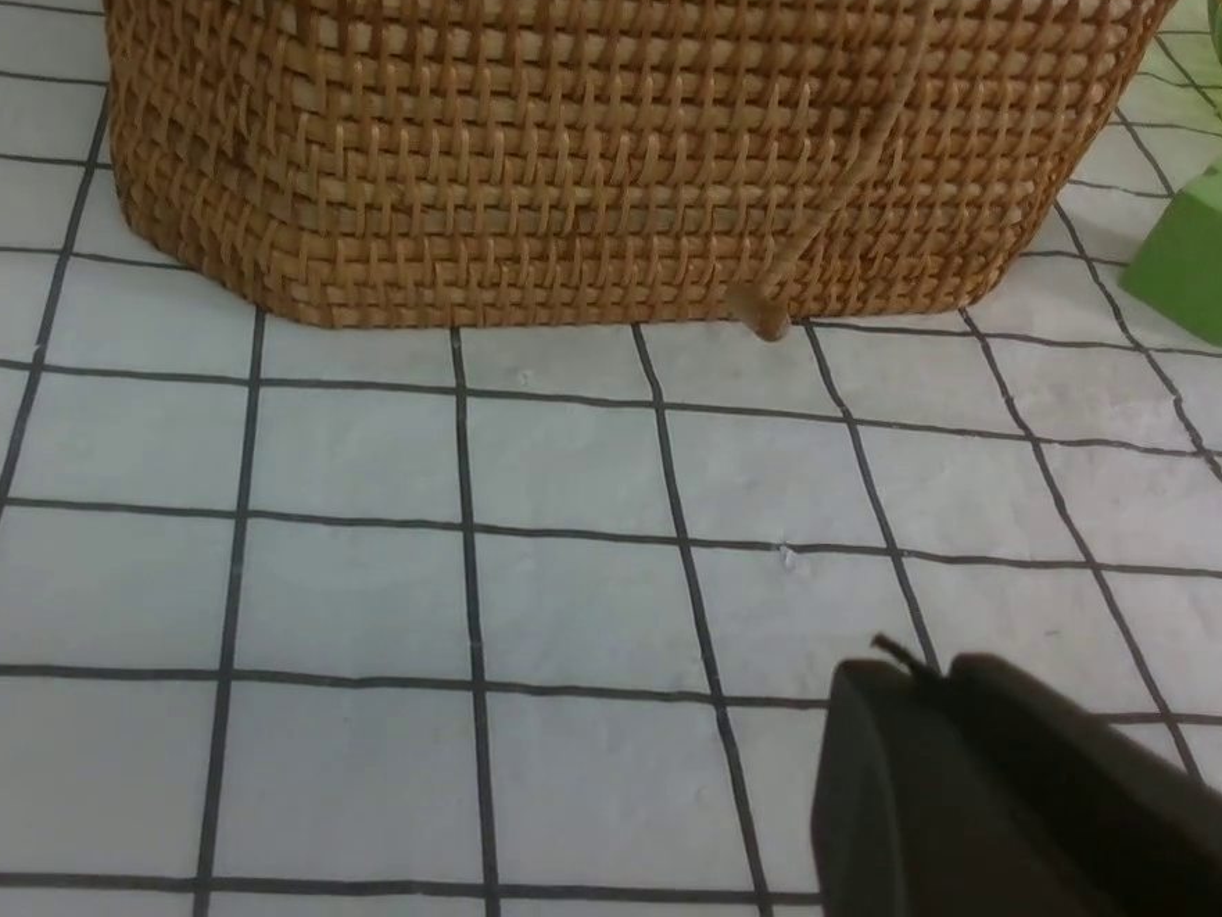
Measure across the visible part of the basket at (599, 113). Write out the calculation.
Physical span ≈ 24.8 cm
Edge pixels: (110, 128), (1102, 128)
Apparent span = 1102 − 110 = 992 px
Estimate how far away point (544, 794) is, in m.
0.231
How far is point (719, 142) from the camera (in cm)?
29.1
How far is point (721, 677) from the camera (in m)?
0.255
